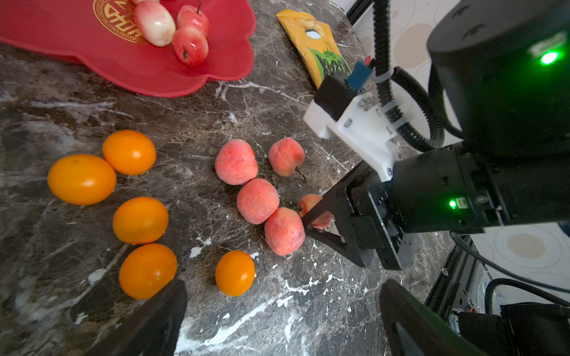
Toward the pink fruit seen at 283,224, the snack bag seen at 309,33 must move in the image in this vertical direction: down.
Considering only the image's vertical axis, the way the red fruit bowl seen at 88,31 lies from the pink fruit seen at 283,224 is up.
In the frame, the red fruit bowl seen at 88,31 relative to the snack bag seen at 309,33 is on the left.
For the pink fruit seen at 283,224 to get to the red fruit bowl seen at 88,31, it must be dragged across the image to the left.
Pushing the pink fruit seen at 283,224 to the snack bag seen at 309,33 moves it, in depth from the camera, farther
